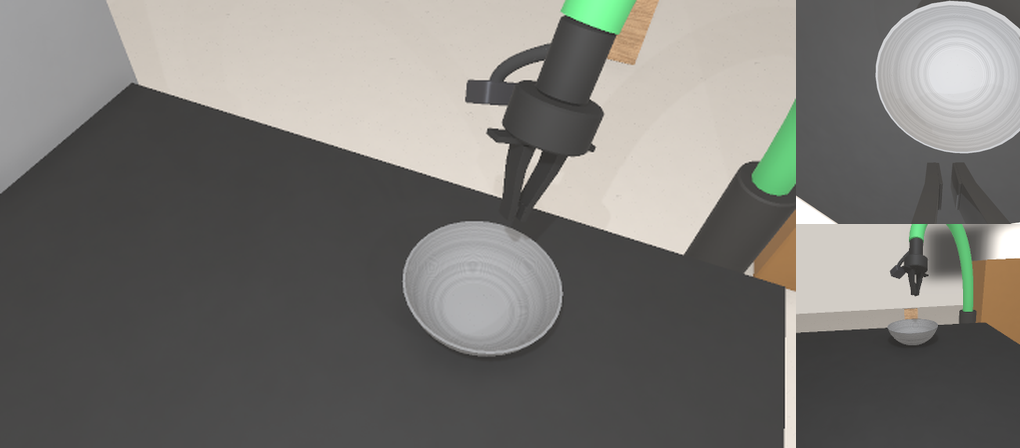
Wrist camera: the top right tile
Q1. tell me up or down in the wrist image to point at the bowl located at <958, 77>
A1. Up.

Q2. Could you work out how far sideways the hand needs to shift to line up with the bowl located at <958, 77> in cm?
A2. Right: 3.9 cm.

Q3. Along the tool's pointing axis, how far past the tip is the bowl located at <958, 77> in cm?
A3. 15.2 cm.

